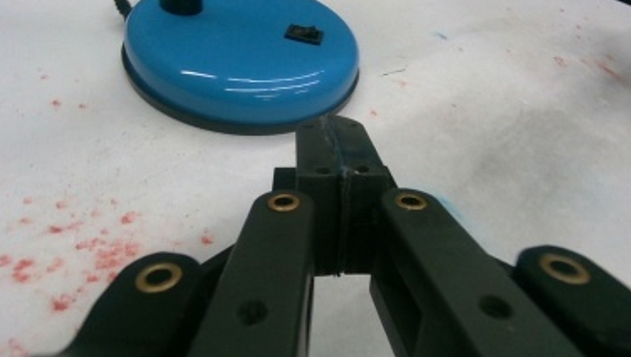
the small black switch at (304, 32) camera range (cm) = 21.1
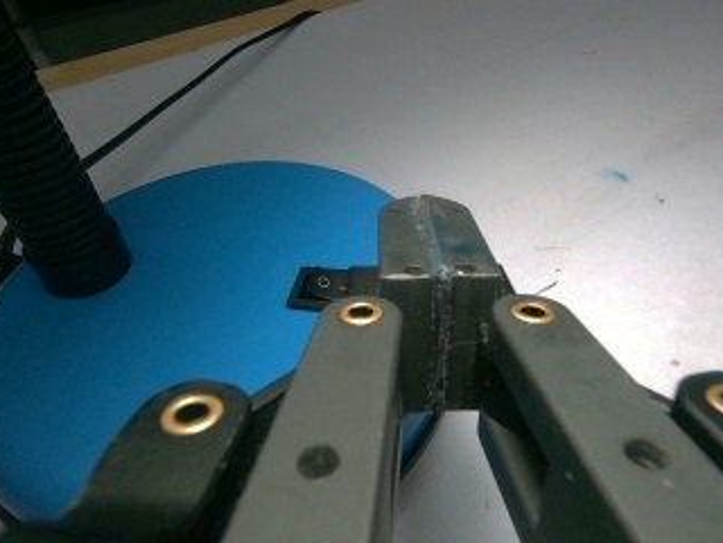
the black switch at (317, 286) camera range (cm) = 13.8
